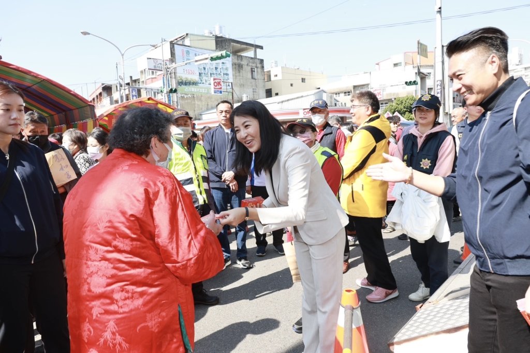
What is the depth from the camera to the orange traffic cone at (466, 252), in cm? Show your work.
Edge pixels: (466, 243), (462, 261)
True size parallel to the image plane ~ 21.8 cm
Size in the image = sqrt((466 - 462)**2 + (261 - 243)**2) = 18 px
Focal length ~ 350 px
Depth = focal length * true size / size in the image = 350 * 21.8 / 18 = 423.9 cm
